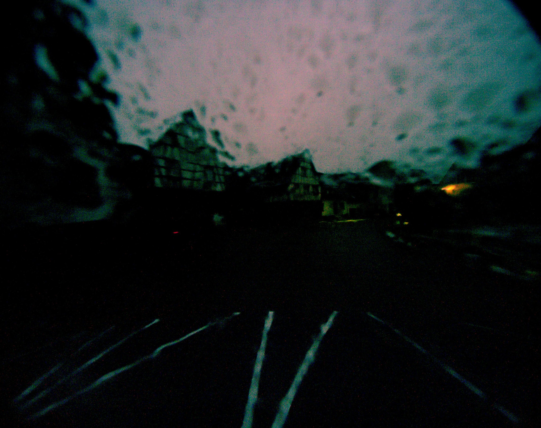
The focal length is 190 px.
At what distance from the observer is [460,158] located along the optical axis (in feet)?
63.8

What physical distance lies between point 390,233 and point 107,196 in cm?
1713

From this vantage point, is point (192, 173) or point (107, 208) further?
point (192, 173)

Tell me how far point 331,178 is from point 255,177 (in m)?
16.7

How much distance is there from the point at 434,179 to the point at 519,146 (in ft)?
71.7

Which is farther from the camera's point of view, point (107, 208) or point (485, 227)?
point (485, 227)

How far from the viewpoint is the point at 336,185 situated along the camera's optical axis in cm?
3542

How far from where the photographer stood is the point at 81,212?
23.1 ft

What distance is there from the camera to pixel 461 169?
19478 mm

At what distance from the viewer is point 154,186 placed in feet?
49.6

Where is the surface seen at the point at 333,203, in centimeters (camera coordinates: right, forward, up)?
(1106, 3390, 217)

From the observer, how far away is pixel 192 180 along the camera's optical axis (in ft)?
56.6

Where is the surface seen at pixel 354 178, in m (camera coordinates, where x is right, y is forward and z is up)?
(21.05, 47.93, 9.40)

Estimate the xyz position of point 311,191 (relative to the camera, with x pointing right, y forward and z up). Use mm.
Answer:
(5238, 24934, 3175)

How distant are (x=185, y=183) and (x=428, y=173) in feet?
173

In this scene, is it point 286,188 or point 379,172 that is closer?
point 286,188

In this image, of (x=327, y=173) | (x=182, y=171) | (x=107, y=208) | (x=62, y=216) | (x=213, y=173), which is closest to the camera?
(x=62, y=216)

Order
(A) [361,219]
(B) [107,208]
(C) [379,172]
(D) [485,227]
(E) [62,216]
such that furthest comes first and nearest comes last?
1. (C) [379,172]
2. (A) [361,219]
3. (D) [485,227]
4. (B) [107,208]
5. (E) [62,216]

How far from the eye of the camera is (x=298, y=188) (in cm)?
2316

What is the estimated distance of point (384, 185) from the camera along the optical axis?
1650 inches

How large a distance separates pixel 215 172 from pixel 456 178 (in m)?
25.1

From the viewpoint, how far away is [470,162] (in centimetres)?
1863

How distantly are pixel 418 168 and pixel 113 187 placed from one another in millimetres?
57158
